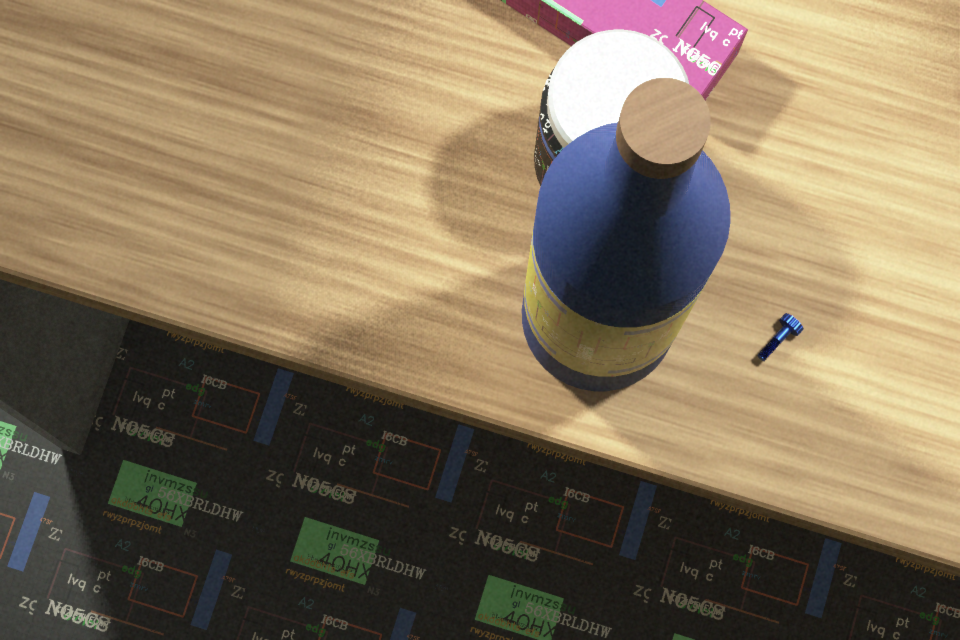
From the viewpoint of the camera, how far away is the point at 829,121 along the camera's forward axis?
3.027 feet

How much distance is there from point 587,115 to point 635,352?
0.11 metres

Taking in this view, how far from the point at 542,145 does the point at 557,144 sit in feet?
0.08

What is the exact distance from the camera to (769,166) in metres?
0.92

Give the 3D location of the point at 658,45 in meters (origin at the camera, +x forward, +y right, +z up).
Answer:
(0.823, 0.080, 0.123)

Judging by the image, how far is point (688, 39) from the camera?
894mm

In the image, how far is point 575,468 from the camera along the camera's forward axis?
1.79m

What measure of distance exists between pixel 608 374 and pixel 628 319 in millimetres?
120

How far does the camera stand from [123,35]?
36.56 inches

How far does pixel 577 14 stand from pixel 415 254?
0.464 ft

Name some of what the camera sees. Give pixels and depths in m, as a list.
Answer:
- bottle (624, 240): 0.678 m

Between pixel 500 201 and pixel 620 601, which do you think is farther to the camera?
pixel 620 601

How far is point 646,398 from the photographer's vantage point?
892 mm

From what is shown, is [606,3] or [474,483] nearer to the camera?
[606,3]

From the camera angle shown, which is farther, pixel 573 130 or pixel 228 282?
pixel 228 282

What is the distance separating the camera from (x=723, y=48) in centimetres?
89.3

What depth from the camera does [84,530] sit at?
177.6cm

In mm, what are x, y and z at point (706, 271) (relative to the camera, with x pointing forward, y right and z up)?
(711, 88, 19)
